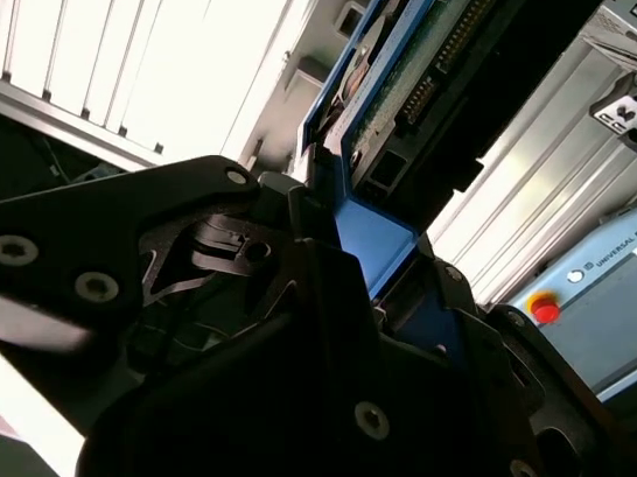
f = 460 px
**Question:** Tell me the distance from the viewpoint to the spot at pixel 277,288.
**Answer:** Roughly 0.100 metres

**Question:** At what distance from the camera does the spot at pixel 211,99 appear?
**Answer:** Roughly 0.458 metres

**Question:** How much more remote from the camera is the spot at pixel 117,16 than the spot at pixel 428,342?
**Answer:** Roughly 0.309 metres

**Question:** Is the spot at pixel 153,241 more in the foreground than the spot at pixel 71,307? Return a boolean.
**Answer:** False

